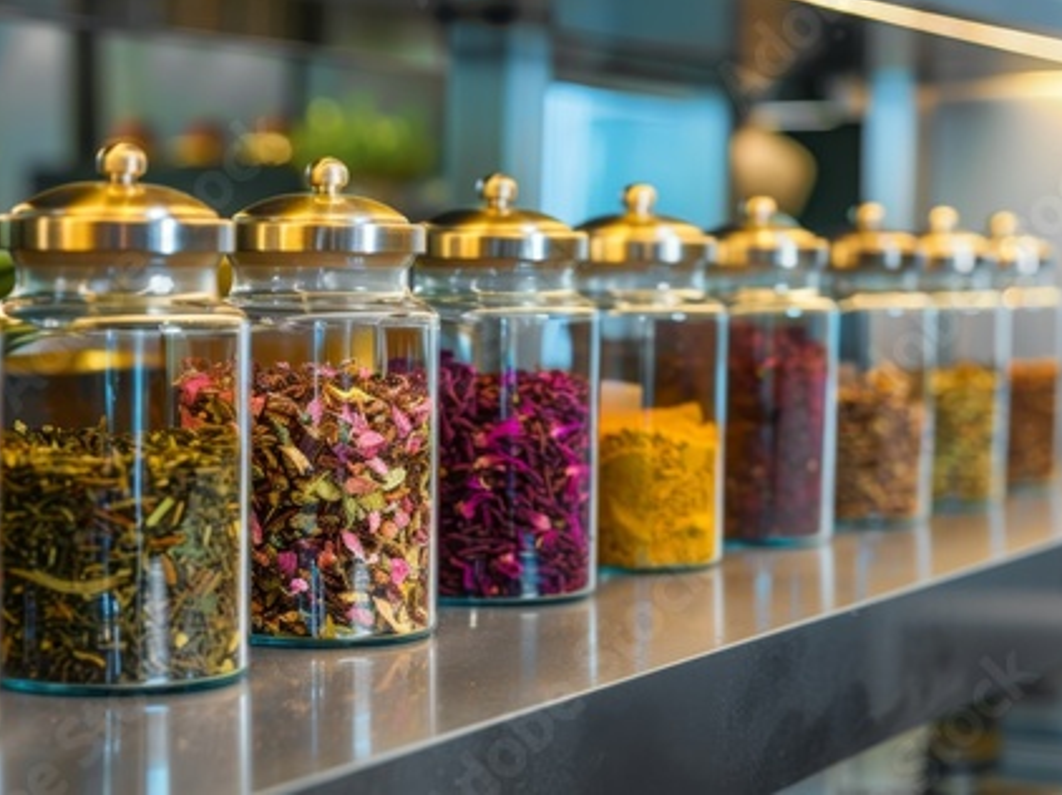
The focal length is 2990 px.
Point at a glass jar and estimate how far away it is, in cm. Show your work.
Pixel: (122, 441)
Opposite edges: (117, 144), (127, 688)
Size in pixels = √((127 − 117)² + (688 − 144)²) = 544 px
Actual size ≈ 22.2 cm
Distance = focal length × actual size ÷ size in pixels = 2990 × 22.2 ÷ 544 = 122.0 cm
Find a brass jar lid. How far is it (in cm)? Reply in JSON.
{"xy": [114, 215], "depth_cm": 120.5}
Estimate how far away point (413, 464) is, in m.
1.355
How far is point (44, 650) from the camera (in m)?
1.218
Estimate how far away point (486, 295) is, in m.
1.476
